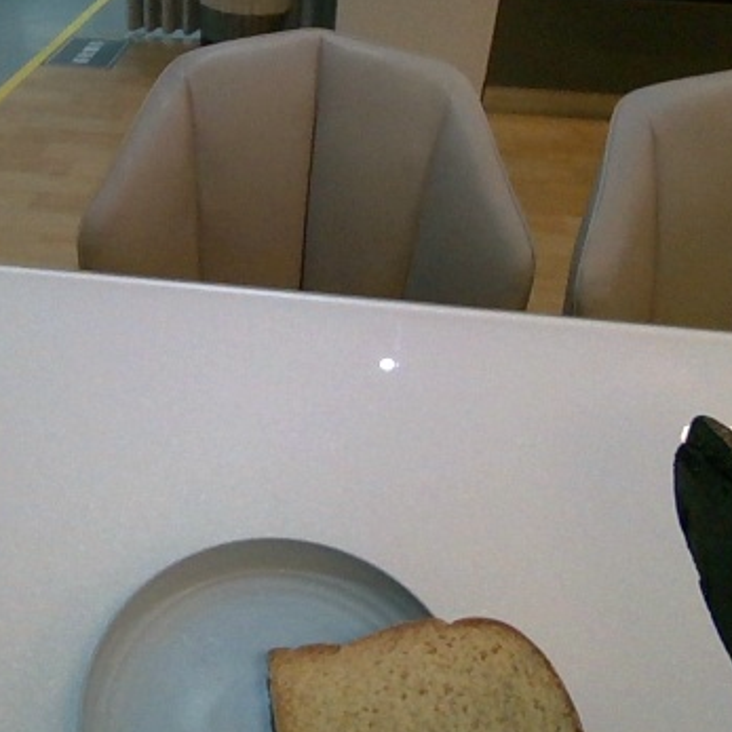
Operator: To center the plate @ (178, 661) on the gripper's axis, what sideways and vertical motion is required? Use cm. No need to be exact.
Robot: Move the gripper 5 cm left and 35 cm down.
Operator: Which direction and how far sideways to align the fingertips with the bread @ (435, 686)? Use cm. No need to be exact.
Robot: 8 cm right, approximately.
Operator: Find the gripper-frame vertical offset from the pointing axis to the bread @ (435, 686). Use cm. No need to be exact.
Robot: Move 32 cm down.
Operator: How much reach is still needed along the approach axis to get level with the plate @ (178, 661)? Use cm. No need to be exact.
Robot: About 21 cm, forward only.
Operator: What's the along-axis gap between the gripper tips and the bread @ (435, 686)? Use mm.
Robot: 173 mm or so.
